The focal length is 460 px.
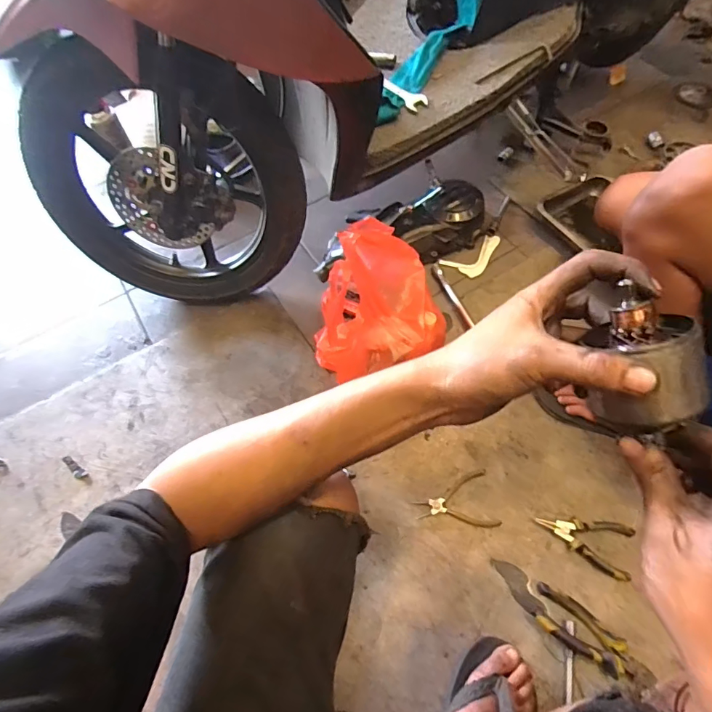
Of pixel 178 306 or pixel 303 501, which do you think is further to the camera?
pixel 178 306

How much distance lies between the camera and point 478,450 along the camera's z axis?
0.815 metres

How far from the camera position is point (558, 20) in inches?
31.71

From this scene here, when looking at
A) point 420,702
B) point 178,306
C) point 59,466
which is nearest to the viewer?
point 420,702

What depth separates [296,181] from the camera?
80.6 cm

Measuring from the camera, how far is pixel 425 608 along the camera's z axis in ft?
2.323

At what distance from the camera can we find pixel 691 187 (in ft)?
1.598

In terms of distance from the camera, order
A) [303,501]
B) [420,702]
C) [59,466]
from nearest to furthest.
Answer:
[303,501] → [420,702] → [59,466]

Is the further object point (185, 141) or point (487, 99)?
point (487, 99)

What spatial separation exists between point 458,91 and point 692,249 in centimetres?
52.6

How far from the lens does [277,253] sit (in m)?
0.898

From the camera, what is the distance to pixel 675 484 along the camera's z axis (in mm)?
261

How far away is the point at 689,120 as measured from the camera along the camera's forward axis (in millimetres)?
1275

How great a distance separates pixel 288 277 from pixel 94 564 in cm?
81.5

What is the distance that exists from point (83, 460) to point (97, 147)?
0.562 meters

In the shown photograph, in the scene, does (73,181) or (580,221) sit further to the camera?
(580,221)

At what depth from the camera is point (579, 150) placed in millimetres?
1143

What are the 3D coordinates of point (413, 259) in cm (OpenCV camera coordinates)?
(11.1, -18.3, 87.2)

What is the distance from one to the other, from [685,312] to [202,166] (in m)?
0.719

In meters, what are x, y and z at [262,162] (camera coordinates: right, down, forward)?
(-0.155, -0.321, 0.764)

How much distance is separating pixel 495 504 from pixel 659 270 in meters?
0.440

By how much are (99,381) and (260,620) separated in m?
0.742

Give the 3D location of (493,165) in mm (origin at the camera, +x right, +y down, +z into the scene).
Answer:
(362, -499, 1203)
